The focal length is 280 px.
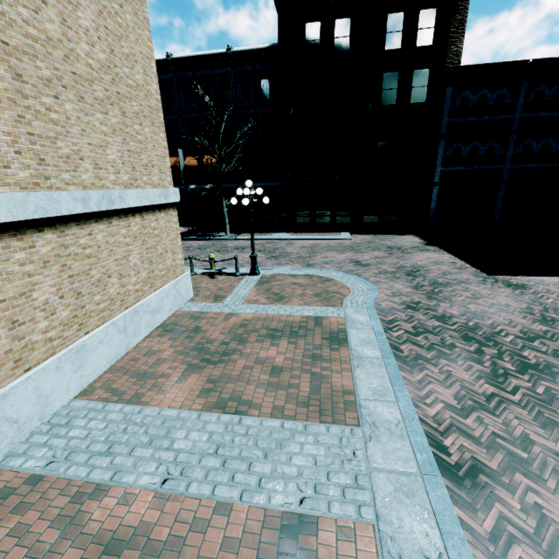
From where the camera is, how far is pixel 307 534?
295cm

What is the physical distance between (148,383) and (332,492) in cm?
376

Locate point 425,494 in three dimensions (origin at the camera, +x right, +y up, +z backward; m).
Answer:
(1.71, -2.51, -3.26)

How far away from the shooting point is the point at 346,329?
705 cm

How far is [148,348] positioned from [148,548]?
4145 millimetres

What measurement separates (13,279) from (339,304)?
287 inches

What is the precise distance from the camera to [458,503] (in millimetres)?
3297

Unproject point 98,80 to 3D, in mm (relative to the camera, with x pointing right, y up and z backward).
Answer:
(-3612, 3960, -5570)

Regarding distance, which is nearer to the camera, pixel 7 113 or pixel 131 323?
pixel 7 113

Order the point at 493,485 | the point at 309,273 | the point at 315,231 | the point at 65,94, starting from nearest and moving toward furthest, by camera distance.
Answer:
the point at 493,485
the point at 65,94
the point at 309,273
the point at 315,231

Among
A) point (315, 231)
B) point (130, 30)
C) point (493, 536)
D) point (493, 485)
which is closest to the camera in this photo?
point (493, 536)

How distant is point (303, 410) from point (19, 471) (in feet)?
12.9

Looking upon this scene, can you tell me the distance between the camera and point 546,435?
13.5 feet

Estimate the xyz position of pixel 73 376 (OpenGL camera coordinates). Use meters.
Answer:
(-3.70, -1.75, -5.03)

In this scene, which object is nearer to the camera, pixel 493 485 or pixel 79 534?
pixel 79 534

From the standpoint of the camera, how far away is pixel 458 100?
668 inches

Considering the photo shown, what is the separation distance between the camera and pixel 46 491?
3.47 m

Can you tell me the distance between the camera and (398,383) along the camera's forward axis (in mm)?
5047

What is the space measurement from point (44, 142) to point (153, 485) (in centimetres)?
538

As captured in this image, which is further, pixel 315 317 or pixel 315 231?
pixel 315 231

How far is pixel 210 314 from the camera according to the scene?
26.6ft

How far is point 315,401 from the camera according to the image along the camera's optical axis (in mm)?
4746

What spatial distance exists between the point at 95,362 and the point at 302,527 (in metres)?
4.73
